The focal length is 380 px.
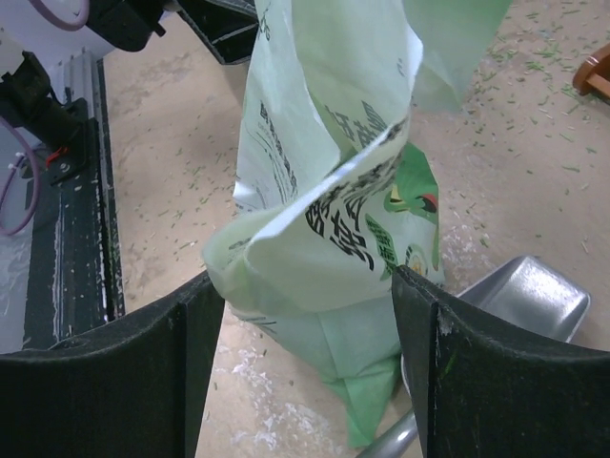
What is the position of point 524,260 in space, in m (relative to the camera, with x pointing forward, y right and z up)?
(0.282, 0.162, -0.020)

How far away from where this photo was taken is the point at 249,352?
0.345m

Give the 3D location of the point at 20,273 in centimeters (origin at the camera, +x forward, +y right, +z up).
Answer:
(49.7, -39.1, -5.3)

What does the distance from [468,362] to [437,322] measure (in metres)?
0.020

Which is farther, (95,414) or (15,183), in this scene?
(15,183)

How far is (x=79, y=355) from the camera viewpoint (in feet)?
0.206

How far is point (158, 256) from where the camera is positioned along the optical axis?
442 mm

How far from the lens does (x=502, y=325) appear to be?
0.088 metres

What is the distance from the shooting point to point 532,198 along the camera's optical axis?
328 millimetres

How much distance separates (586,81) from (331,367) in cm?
34.6

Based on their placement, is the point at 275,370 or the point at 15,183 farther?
the point at 15,183

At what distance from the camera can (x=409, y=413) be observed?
10.77 inches

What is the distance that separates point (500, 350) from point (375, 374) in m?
0.219

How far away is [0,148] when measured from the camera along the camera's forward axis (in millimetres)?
695

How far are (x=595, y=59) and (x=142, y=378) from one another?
42.6 centimetres

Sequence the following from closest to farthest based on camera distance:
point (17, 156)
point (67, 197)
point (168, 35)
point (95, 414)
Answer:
point (95, 414), point (67, 197), point (17, 156), point (168, 35)

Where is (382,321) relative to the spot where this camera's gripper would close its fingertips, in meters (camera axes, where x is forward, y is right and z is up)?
(0.101, 0.049, -0.043)

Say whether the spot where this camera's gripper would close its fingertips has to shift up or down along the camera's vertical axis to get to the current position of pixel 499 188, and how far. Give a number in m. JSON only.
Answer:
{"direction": "up", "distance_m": 0.058}

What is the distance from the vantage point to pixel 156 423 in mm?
84

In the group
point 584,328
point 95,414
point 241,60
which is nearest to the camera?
point 95,414

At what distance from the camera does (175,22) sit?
735mm

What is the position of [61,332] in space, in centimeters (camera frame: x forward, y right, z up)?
(42.4, -28.6, -11.3)

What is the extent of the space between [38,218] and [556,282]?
647mm

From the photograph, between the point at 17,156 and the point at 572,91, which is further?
the point at 17,156

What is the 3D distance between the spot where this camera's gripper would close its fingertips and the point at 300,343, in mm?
116

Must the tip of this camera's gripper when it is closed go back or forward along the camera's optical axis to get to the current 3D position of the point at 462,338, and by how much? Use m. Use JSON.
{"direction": "back", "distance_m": 0.069}

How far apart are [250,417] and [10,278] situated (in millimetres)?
410
